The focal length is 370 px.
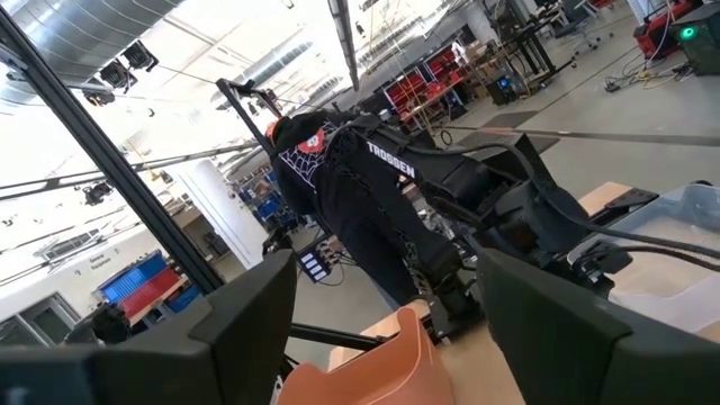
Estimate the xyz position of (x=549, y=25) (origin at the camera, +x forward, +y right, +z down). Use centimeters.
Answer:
(518.7, 276.8, -250.6)

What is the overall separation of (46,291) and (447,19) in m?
5.96

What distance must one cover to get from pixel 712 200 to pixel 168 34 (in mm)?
3923

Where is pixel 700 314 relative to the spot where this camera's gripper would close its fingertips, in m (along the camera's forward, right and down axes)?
(0.286, 0.365, 0.108)

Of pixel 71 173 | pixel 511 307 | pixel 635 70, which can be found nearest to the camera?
pixel 511 307

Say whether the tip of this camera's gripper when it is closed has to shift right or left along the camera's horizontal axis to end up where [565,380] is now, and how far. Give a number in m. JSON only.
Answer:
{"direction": "right", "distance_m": 0.029}

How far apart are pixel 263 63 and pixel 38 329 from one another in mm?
4058

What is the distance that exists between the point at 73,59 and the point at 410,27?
3870mm

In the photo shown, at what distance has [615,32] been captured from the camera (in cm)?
498.3

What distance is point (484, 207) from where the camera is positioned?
1.347 ft

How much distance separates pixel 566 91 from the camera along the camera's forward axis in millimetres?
4450

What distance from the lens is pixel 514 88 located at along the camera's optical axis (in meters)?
5.17

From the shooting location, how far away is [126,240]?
4.49m

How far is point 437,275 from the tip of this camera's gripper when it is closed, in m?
0.55

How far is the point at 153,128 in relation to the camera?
4323mm

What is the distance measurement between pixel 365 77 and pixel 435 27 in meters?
1.17

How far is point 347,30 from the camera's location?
173.72 inches

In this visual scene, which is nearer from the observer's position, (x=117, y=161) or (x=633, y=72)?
(x=117, y=161)

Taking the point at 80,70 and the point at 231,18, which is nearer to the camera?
the point at 80,70

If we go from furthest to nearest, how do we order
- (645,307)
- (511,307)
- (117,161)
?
(117,161)
(645,307)
(511,307)

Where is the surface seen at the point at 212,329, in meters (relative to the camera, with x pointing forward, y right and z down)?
(0.060, -0.024, 0.022)

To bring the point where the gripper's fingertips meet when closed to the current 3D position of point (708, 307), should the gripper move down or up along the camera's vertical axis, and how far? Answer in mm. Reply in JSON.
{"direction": "down", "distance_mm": 100}

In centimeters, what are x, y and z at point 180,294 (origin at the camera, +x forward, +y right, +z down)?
(357.7, -175.1, 93.9)

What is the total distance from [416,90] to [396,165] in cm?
486.7

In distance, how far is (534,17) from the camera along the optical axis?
16.133ft

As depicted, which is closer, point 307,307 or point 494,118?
point 307,307

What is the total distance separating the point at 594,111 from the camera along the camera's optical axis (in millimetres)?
3414
